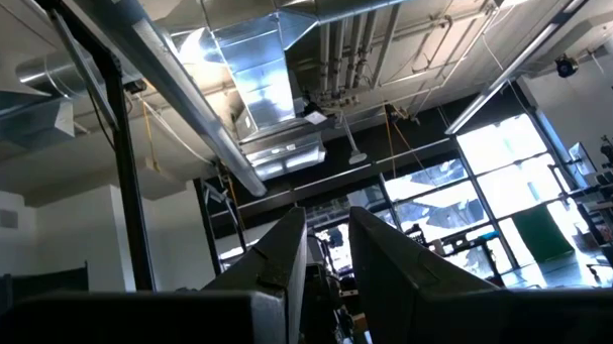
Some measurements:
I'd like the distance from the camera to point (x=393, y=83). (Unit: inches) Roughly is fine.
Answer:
About 154 inches.
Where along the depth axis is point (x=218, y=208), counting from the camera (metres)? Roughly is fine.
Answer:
About 2.83 metres.
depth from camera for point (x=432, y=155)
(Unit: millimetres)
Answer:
About 4645 millimetres.
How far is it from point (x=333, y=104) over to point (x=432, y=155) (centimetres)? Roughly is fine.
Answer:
About 171 centimetres.
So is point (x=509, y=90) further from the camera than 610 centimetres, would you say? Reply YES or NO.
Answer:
NO.
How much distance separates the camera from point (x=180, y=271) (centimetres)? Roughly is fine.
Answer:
About 366 centimetres.
